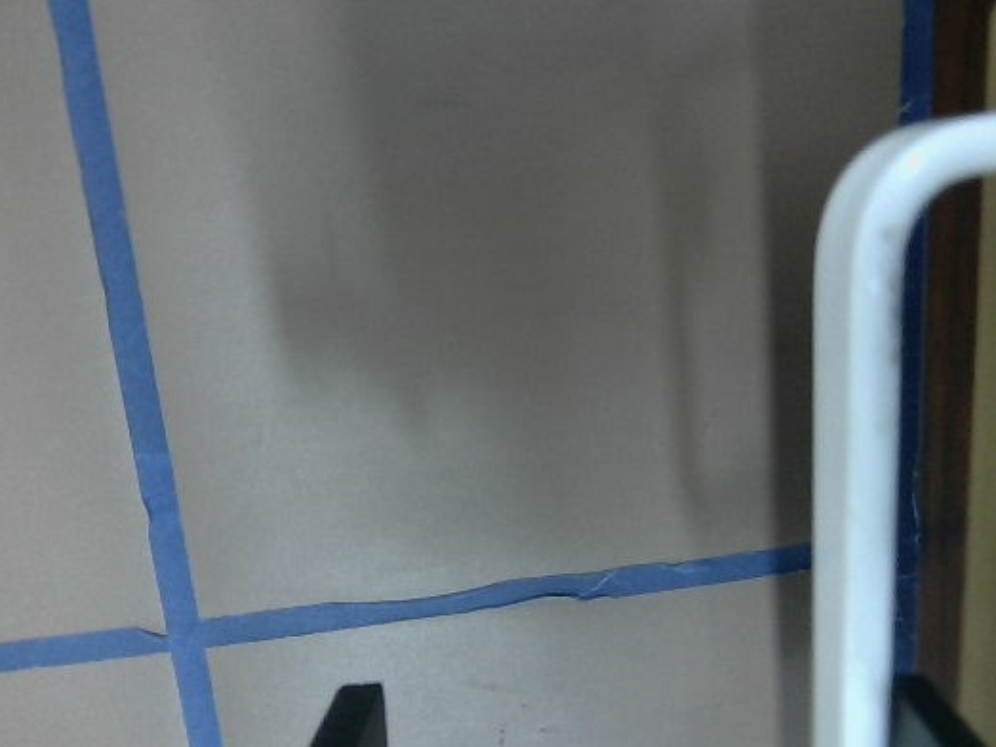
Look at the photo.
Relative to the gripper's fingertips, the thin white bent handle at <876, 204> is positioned 4.3 centimeters to the right, 9.0 centimeters up and 0.4 centimeters forward.
